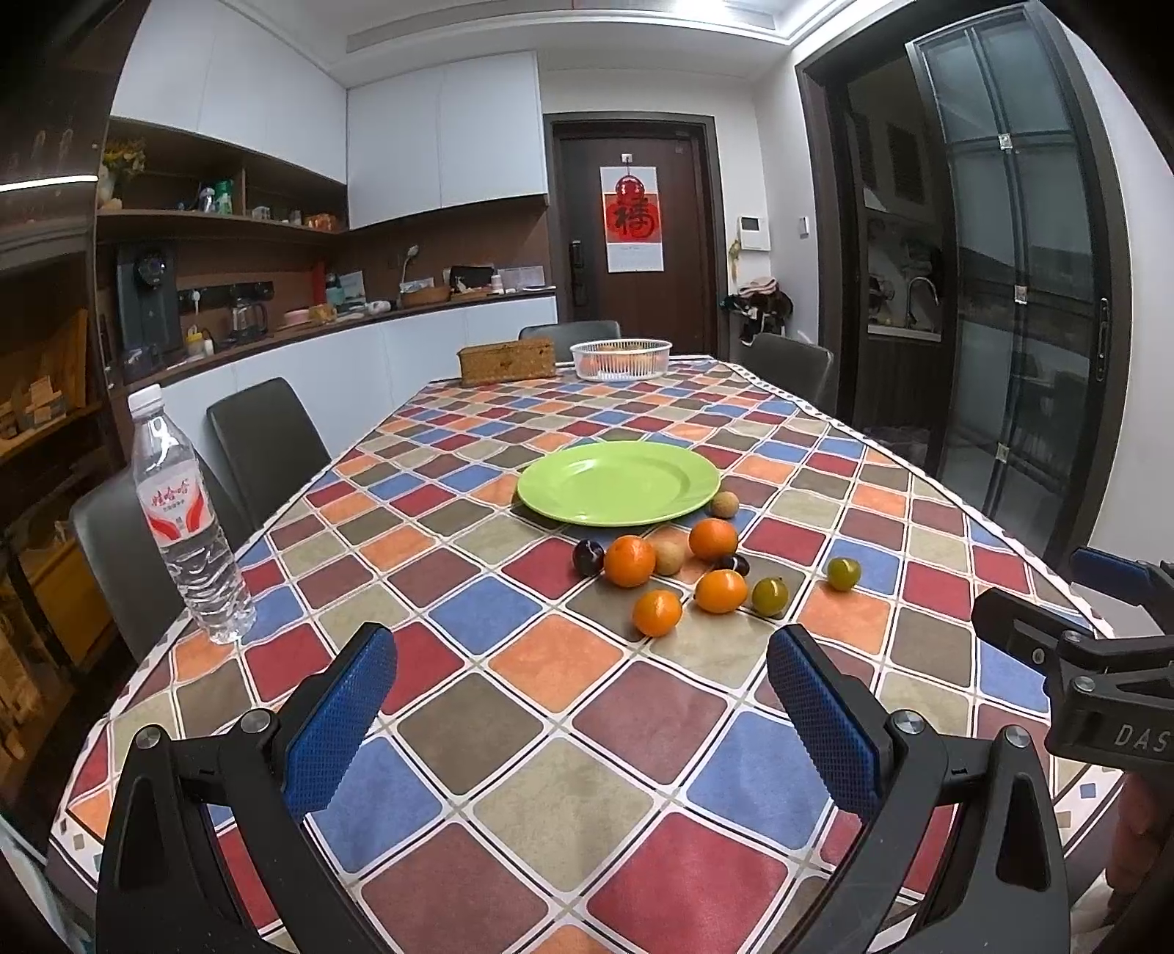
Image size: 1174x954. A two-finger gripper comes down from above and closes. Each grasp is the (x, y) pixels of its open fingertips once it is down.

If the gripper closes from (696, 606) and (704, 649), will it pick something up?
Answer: No

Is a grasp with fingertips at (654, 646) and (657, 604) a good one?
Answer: Yes

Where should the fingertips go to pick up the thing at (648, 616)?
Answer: [[627, 640], [690, 613]]

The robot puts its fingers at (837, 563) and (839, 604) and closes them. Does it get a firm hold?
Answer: Yes

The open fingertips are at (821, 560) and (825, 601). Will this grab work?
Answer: No

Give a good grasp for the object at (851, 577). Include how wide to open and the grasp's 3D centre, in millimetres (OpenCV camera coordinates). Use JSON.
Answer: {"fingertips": [[805, 567], [876, 597]], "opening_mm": 68, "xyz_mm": [205, 66, 313]}

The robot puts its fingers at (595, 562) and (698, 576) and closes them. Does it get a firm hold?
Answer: Yes

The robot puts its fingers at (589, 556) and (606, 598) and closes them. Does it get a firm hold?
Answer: No

